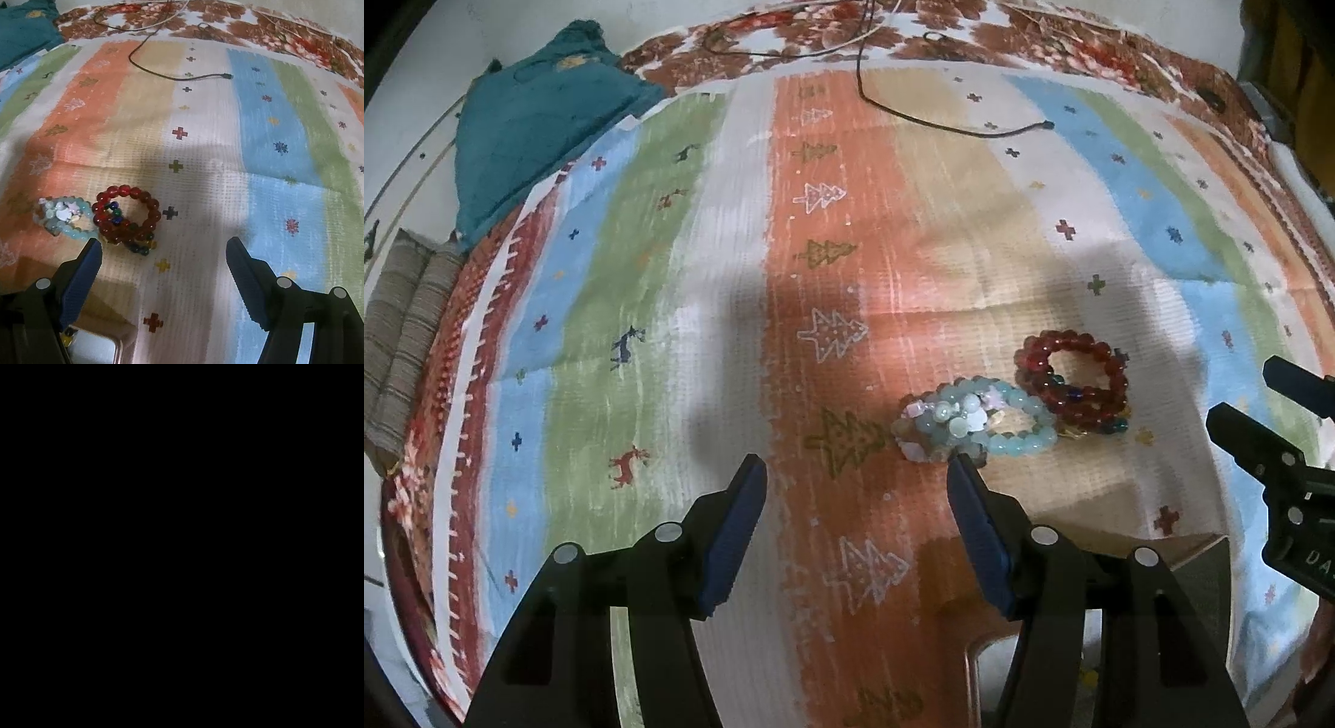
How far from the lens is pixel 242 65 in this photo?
15.44 inches

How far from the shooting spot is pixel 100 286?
172 mm

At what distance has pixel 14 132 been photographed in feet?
0.87

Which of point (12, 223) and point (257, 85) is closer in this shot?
point (12, 223)

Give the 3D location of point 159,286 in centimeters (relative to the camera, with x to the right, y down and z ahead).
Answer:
(-1.9, 9.8, 17.7)

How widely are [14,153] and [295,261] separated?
15.96 inches

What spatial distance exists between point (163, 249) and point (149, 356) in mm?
109

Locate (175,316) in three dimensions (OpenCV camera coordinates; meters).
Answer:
(-0.004, 0.121, 0.160)

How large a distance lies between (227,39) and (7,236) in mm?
648

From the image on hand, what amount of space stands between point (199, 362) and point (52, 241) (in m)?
0.19

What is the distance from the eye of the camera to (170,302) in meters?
0.17

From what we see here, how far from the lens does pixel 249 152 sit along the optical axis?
0.853ft

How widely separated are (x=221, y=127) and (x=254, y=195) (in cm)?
11.2

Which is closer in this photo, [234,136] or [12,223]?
[12,223]

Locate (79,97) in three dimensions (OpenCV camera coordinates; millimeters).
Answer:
(-177, -151, 314)

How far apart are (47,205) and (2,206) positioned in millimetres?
80

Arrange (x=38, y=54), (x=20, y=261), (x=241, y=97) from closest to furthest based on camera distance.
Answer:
(x=20, y=261) < (x=241, y=97) < (x=38, y=54)

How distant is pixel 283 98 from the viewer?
0.34 m

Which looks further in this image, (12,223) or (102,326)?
(12,223)

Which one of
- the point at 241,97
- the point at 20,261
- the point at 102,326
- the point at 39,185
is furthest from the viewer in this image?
the point at 241,97

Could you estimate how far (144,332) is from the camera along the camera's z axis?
15.1 centimetres

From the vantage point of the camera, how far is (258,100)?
0.32 meters

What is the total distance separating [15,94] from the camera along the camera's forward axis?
33.6 centimetres
